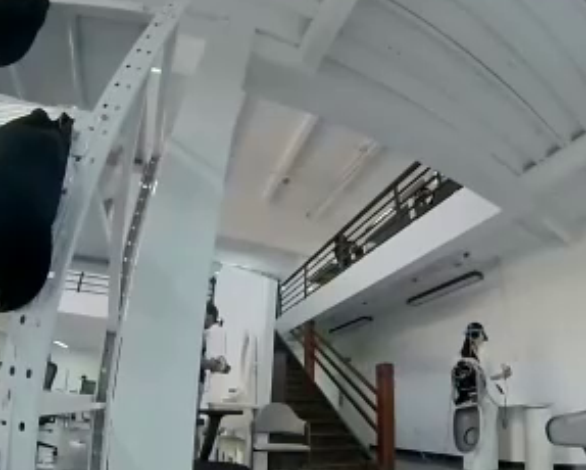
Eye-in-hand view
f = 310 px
Question: camera to pixel (x=243, y=191) distance pls
Answer: roughly 6.58 m

Question: How far is pixel (x=533, y=270) located from pixel (x=158, y=325)?
Answer: roughly 4.06 m

Question: Hey, which is nearer the camera, pixel (x=533, y=270) or pixel (x=440, y=125)?
Answer: pixel (x=440, y=125)

Question: distance camera pixel (x=158, y=325)
Answer: roughly 0.76 m

Question: Could you tell me how far apart pixel (x=440, y=125) and pixel (x=243, y=191) really are?
Answer: roughly 4.90 m

